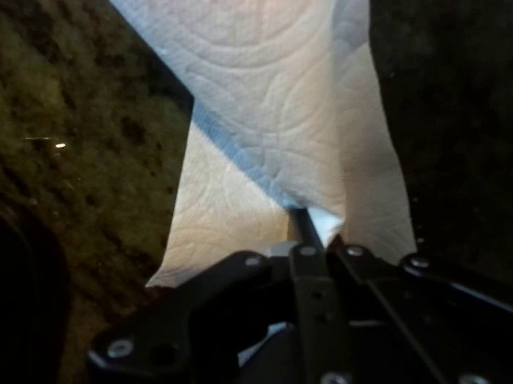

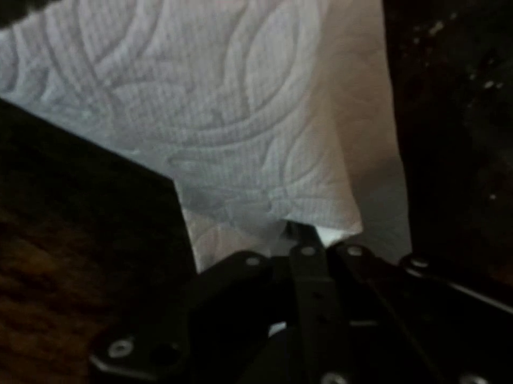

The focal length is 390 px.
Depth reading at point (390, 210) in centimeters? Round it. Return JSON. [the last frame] {"result_cm": 16}
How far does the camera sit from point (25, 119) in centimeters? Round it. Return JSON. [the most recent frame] {"result_cm": 13}
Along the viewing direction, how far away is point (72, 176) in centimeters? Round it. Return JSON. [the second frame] {"result_cm": 15}
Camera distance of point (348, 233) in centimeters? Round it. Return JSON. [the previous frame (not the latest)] {"result_cm": 17}
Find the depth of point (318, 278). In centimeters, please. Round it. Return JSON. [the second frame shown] {"result_cm": 11}
